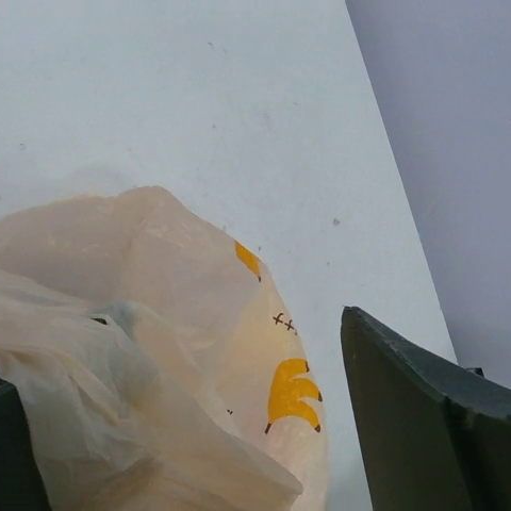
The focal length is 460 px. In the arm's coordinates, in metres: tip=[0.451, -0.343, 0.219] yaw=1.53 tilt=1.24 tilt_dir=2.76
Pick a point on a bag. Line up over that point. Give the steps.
Bag: pixel (101, 295)
Spot straight below the gripper: (23, 334)
Offset right in the image ≈ 0.036 m
Offset up in the image ≈ 0.025 m
Image right, in the arm's axes = (cos(yaw), sin(yaw)) = (cos(1.53), sin(1.53)) = (0.041, 0.999)
Image up, in the arm's axes = (-sin(yaw), cos(yaw)) = (-0.999, 0.041)
Move = offset right × image right + offset up × image up = 0.036 × (0.041, 0.999) + 0.025 × (-0.999, 0.041) = (-0.023, 0.037) m
Goal = tip + move = (0.451, -0.343) + (-0.023, 0.037) = (0.428, -0.306) m
Distance to move = √((-0.023)² + 0.037²) = 0.044 m
Lined up before moving (within 0.02 m)? 0.044 ≥ 0.02, so no
